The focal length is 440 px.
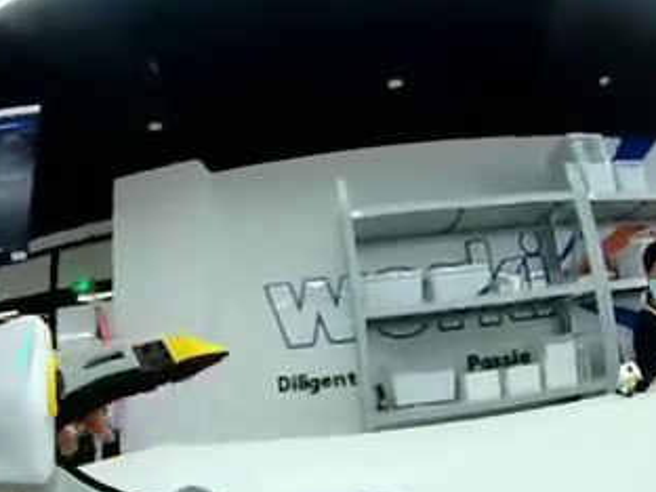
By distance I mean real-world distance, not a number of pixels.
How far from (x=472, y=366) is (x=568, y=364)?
67.0 centimetres

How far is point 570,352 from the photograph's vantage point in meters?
2.412

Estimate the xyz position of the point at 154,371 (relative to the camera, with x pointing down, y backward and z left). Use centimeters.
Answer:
(7.4, -24.5, 10.3)

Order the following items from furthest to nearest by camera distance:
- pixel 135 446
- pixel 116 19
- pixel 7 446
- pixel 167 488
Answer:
1. pixel 135 446
2. pixel 116 19
3. pixel 167 488
4. pixel 7 446

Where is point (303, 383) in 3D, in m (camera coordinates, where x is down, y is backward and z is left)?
(0.885, -2.784, 0.143)

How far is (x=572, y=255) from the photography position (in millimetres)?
2913

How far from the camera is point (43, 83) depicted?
2.275 metres

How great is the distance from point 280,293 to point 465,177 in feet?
5.316

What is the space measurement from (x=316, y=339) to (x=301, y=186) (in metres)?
1.099

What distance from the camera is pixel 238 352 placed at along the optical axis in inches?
111.20

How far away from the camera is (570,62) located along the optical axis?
2731 millimetres

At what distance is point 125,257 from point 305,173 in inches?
56.01

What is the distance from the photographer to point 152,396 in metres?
2.600

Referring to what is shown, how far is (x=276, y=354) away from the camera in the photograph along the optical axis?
9.297 feet

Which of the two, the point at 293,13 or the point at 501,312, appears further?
the point at 501,312

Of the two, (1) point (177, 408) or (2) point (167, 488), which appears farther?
(1) point (177, 408)

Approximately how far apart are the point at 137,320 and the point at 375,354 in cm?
158.8

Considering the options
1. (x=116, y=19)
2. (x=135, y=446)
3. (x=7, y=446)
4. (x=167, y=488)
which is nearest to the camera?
(x=7, y=446)

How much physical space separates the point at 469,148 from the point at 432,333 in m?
1.471

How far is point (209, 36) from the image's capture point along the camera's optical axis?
2356 mm

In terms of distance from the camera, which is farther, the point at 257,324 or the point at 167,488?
the point at 257,324

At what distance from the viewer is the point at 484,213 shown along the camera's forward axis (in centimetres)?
265.0

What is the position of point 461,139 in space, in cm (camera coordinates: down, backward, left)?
(-84.8, -334.8, -106.3)
